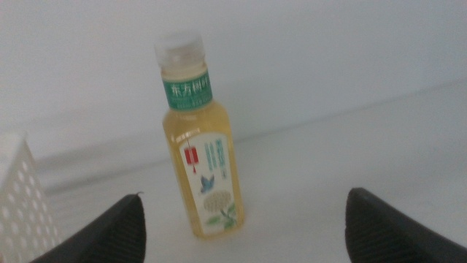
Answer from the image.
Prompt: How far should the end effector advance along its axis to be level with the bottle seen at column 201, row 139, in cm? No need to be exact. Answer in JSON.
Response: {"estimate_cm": 17}

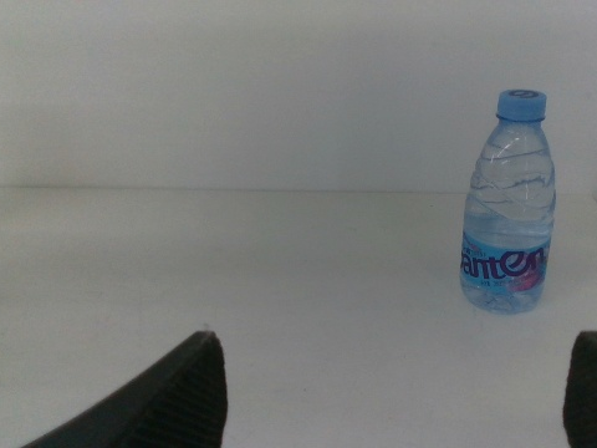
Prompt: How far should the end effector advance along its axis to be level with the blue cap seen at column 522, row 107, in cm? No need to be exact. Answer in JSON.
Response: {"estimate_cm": 28}

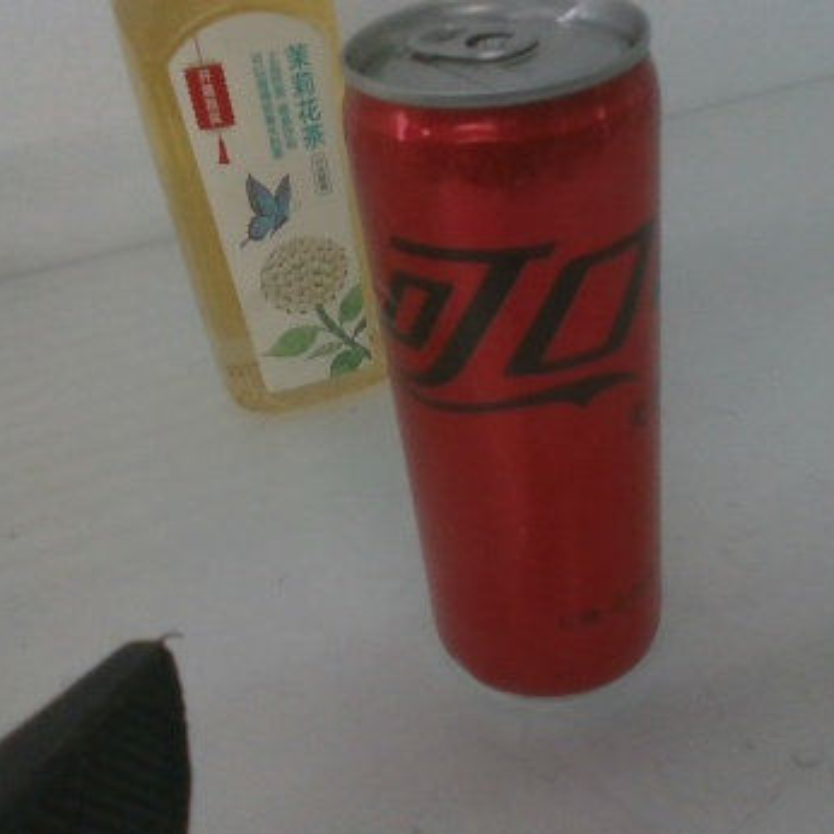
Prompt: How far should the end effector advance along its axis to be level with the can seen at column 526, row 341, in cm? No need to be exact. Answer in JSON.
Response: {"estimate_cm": 9}

